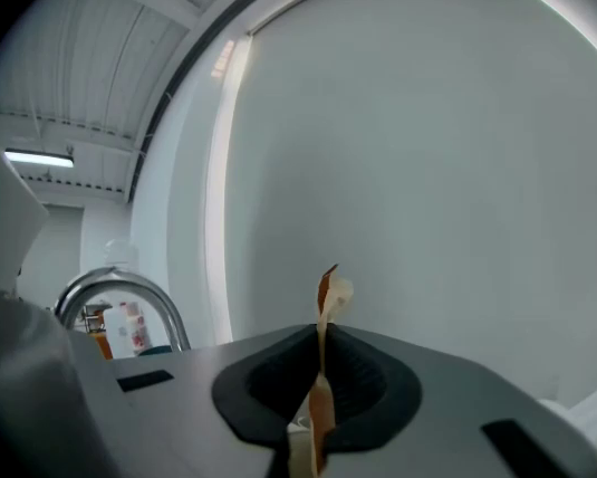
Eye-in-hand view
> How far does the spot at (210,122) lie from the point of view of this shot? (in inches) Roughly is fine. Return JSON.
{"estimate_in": 21}
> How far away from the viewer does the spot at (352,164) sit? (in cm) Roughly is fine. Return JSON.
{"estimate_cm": 30}
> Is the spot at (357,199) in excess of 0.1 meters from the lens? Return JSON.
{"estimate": true}
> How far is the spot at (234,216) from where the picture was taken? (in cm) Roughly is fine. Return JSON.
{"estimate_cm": 50}
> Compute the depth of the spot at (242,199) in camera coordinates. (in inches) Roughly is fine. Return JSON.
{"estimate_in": 19}
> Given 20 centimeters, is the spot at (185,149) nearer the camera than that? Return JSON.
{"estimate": false}
